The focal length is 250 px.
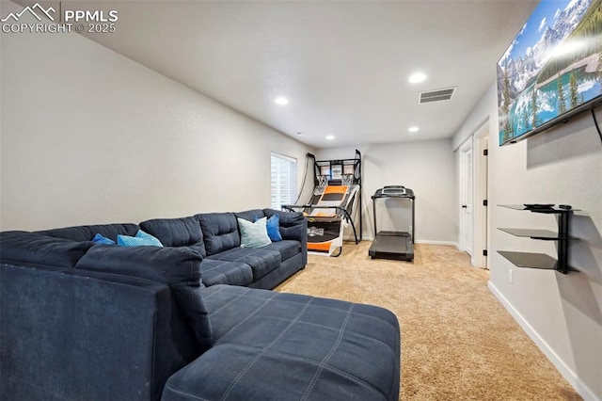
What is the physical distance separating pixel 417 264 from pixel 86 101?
4.59 meters

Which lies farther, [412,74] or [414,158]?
[414,158]

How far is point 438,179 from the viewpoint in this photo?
583cm

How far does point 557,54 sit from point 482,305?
2.28 m

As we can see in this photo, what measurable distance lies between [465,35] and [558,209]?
4.97ft

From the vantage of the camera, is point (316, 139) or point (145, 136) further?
point (316, 139)

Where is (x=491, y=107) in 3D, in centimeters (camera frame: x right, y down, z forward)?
(224, -109, 296)

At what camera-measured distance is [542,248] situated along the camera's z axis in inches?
72.4

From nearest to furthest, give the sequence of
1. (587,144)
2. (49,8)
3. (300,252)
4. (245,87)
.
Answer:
(587,144) → (49,8) → (245,87) → (300,252)

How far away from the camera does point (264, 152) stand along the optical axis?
465 cm

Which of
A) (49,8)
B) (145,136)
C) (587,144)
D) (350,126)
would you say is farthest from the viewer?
(350,126)

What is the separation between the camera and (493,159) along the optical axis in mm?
2912

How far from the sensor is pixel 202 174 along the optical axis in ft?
10.7

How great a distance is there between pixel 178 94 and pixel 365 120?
292cm

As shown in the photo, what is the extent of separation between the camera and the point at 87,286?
0.94 meters

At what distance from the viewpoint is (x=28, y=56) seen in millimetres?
1746

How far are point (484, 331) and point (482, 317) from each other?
0.28 m

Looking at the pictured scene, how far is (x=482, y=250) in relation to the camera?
12.5ft

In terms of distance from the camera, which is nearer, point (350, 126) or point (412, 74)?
point (412, 74)

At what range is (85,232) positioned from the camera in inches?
71.4

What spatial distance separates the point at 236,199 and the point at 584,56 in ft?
12.0

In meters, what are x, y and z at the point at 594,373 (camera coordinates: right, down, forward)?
(1.56, 0.92, 1.33)

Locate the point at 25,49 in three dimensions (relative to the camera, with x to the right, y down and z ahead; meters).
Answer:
(-1.90, -1.04, 1.73)
